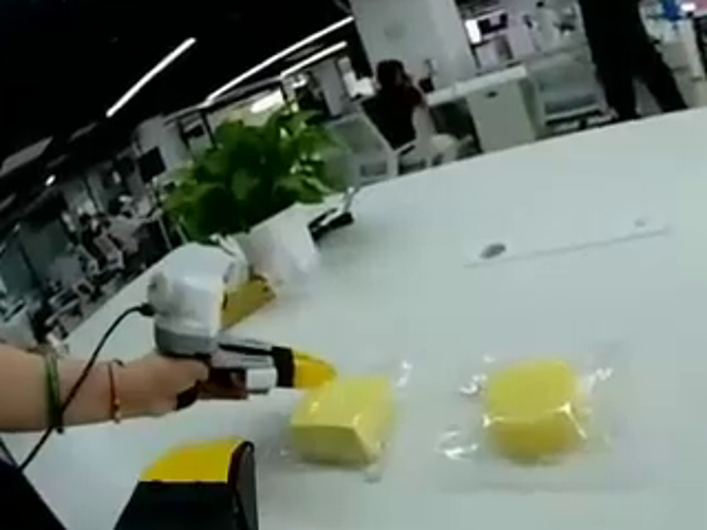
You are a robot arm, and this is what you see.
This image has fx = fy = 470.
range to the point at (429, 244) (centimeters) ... 77
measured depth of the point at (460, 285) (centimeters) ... 60
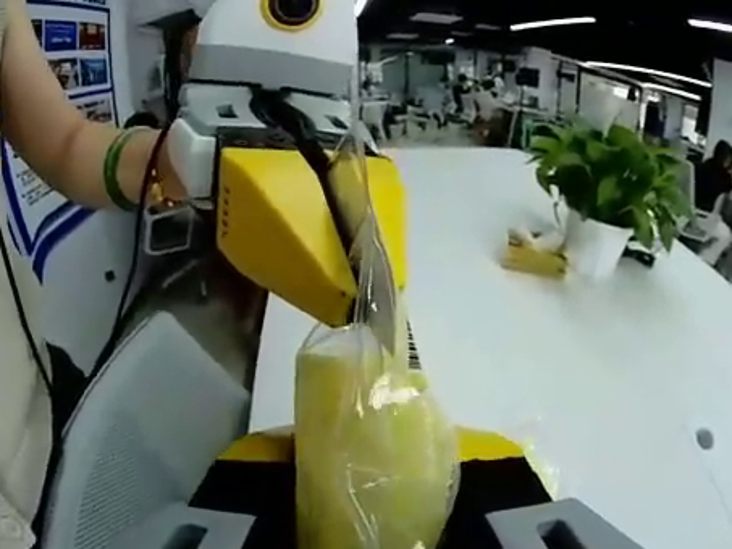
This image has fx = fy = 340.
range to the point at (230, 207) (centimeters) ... 7
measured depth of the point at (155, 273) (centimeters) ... 210
